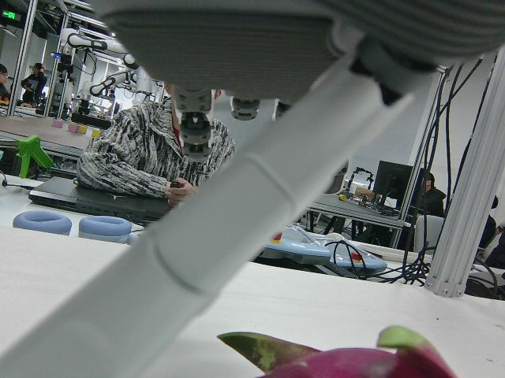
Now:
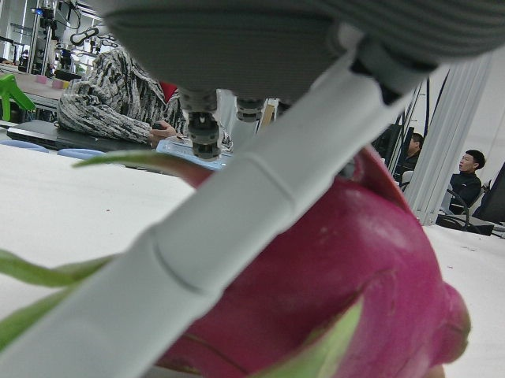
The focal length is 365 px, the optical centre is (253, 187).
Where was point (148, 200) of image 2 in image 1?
hidden
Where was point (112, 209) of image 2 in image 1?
hidden
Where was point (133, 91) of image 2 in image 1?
[151, 146]
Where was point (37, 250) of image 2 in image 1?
out of view
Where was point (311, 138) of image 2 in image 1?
moved
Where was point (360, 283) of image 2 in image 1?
out of view
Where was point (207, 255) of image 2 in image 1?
moved
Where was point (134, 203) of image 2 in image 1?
hidden
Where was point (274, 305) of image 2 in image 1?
out of view
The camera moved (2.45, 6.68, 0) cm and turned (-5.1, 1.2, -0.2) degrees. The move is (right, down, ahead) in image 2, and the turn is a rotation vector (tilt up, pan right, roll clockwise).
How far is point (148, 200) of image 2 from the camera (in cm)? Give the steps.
In image 1: hidden, so can't triangulate
Depth ≈ 38.8 cm
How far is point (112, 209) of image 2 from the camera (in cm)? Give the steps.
In image 1: hidden, so can't triangulate
Depth ≈ 33.6 cm
